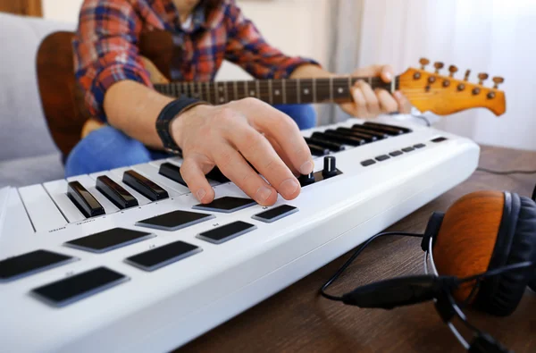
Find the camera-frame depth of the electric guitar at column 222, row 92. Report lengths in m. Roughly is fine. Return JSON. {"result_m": 1.03}
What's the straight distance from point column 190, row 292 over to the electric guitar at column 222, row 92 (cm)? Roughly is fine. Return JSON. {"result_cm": 73}
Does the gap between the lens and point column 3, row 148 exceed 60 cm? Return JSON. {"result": true}
